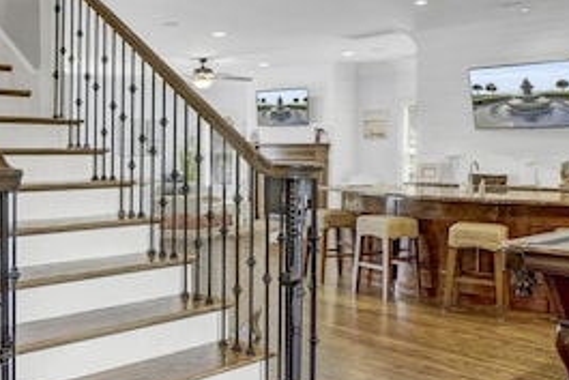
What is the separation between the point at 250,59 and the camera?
1141cm

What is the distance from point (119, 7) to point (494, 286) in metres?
4.63

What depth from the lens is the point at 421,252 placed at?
21.7 ft

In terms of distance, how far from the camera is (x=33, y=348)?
258 centimetres

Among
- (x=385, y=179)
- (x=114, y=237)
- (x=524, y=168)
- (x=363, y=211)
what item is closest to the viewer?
(x=114, y=237)

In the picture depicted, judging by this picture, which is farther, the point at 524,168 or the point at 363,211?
the point at 524,168

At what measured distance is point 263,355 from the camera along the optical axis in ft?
10.9

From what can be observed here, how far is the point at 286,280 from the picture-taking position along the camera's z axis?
3087 mm

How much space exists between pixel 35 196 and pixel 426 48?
6654 millimetres

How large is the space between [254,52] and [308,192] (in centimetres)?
773

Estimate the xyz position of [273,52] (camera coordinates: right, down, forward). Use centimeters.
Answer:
(-20, -215, 1059)

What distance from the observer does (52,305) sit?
117 inches

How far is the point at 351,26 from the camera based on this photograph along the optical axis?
8569 millimetres

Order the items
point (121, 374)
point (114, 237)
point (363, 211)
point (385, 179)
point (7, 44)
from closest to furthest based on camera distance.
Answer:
point (121, 374), point (114, 237), point (7, 44), point (363, 211), point (385, 179)

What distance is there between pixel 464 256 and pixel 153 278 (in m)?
3.76

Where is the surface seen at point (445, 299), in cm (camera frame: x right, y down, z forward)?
(130, 91, 619)

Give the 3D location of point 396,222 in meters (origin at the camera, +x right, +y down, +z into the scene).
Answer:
(0.94, 0.27, 6.33)

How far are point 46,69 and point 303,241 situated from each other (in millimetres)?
2240

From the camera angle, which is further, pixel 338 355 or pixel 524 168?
pixel 524 168

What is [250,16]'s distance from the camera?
7.81 metres

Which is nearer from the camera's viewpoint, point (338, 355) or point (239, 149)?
point (239, 149)

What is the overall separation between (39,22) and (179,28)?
449 centimetres

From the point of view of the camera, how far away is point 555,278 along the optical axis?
3853mm
